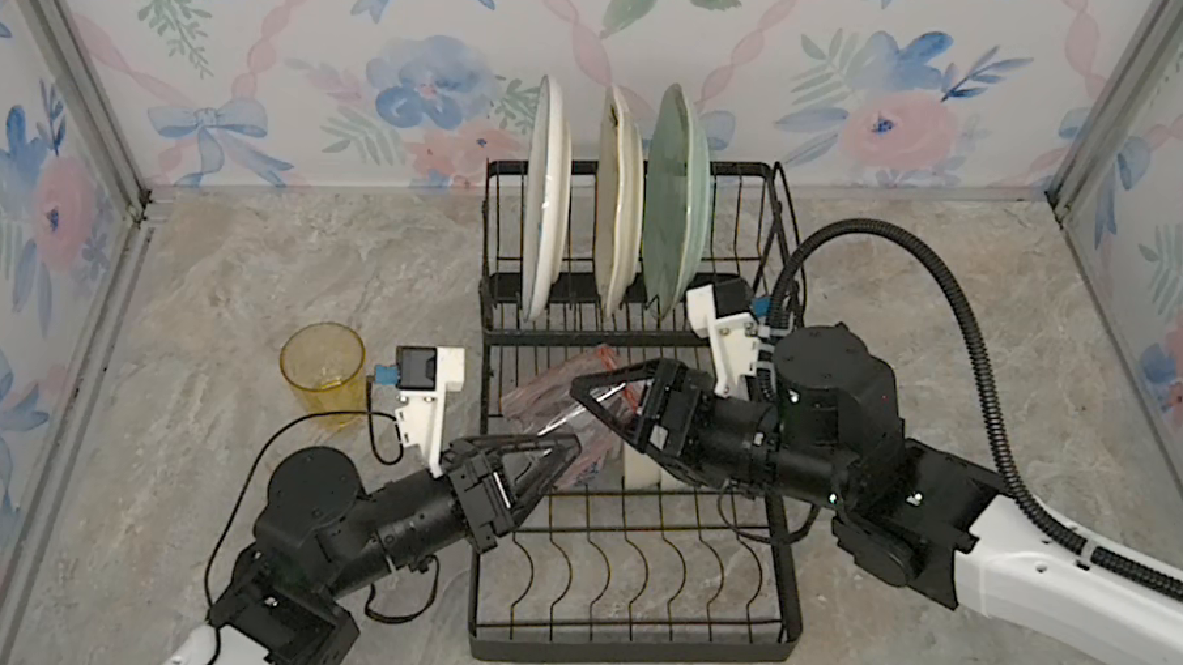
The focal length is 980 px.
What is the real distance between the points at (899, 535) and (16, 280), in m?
0.89
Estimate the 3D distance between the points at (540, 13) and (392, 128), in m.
0.24
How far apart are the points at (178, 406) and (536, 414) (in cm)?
47.5
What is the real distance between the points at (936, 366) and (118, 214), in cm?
101.2
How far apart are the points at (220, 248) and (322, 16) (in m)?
0.31
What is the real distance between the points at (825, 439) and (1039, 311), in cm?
66.0
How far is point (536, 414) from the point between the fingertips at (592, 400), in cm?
4.4
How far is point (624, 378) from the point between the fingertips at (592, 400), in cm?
6.4
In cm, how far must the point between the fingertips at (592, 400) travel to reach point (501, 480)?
10.3
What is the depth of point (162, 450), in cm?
99.7
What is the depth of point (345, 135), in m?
1.20
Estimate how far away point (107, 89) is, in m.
1.14
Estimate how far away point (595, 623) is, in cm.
87.6
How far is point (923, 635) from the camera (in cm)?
88.4
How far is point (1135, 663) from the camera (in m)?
0.50
